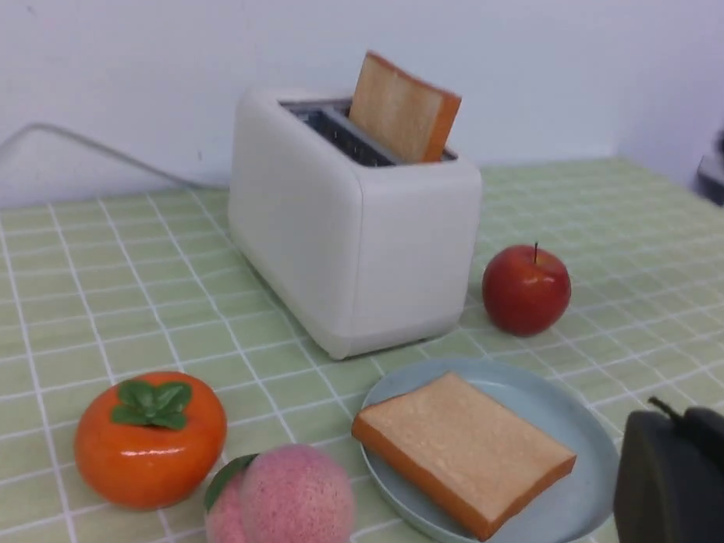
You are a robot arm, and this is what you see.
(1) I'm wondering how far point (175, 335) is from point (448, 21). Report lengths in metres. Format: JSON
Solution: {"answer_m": 0.545}
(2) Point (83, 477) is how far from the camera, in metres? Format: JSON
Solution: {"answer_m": 0.404}
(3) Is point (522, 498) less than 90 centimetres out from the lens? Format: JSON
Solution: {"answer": true}
